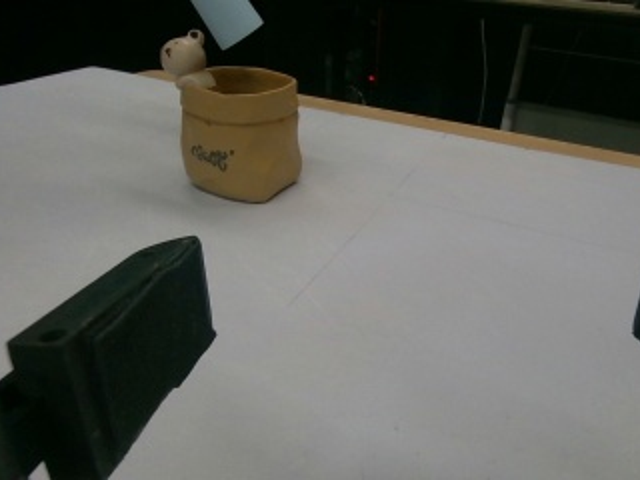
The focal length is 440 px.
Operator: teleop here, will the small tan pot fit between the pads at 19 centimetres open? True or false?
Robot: true
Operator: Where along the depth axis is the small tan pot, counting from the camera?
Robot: roughly 28.3 centimetres
